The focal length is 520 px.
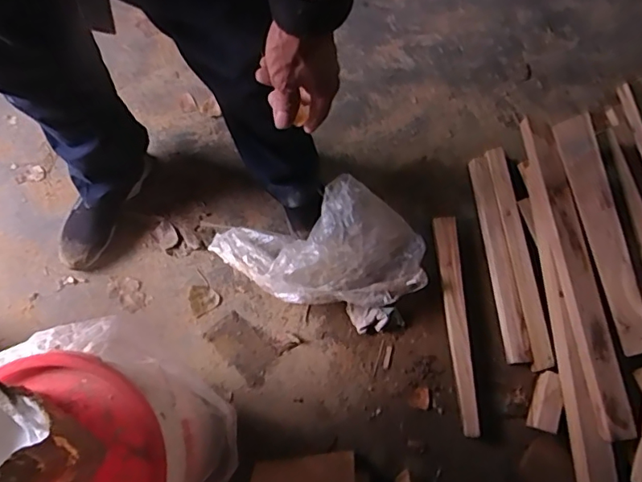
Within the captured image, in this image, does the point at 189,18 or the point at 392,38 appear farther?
the point at 392,38

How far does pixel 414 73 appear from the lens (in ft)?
4.192

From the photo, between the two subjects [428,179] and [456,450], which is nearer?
[456,450]

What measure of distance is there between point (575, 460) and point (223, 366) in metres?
0.701

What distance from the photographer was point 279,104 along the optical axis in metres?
0.539

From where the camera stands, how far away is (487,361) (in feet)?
3.507

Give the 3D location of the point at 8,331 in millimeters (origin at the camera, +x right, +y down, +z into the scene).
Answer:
(-660, 191, 1080)

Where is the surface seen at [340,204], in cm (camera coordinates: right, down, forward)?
(3.8, -6.9, 100.4)

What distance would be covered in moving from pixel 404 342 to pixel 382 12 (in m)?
0.836

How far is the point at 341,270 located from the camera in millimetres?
1010

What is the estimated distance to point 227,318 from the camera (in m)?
1.069

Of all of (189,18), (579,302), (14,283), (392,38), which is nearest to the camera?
(189,18)

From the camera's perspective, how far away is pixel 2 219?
1.150m

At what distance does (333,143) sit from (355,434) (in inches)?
24.72

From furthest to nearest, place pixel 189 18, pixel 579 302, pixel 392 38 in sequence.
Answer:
pixel 392 38 → pixel 579 302 → pixel 189 18

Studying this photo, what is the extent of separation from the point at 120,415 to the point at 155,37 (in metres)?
0.951

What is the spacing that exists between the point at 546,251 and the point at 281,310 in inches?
21.72

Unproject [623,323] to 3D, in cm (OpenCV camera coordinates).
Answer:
(55.1, 15.1, 94.7)

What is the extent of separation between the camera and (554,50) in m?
1.377

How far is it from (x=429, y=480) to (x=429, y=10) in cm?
112.1

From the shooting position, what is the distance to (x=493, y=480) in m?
0.998

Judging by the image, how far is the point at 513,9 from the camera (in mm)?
1389
